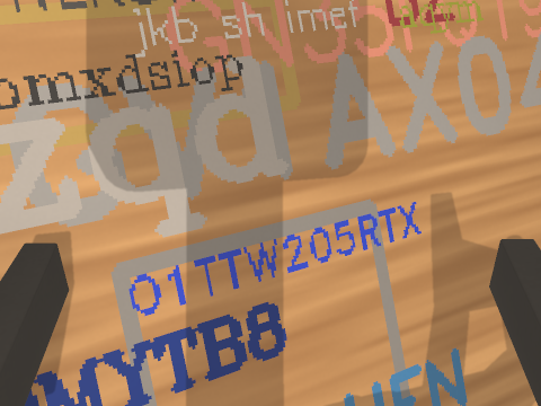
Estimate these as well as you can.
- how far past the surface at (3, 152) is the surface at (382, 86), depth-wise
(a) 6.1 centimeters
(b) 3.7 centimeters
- (b) 3.7 centimeters
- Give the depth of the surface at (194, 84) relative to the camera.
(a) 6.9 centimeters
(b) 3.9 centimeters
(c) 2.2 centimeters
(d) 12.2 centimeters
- (d) 12.2 centimeters
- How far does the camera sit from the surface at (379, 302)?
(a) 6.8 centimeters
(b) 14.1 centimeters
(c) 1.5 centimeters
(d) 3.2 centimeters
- (b) 14.1 centimeters
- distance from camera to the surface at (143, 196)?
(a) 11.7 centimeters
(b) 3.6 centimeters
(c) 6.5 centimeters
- (a) 11.7 centimeters
